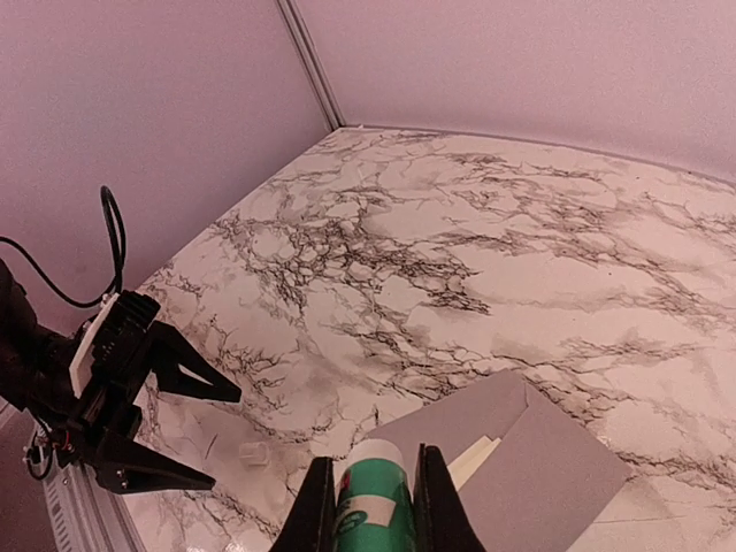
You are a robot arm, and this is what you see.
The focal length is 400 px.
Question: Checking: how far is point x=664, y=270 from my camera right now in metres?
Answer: Somewhere near 0.303 meters.

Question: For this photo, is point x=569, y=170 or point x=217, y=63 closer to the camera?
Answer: Should be point x=569, y=170.

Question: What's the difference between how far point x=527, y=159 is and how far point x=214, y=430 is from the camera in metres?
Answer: I'd say 0.161 meters.

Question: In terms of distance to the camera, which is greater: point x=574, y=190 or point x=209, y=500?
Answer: Farther: point x=574, y=190

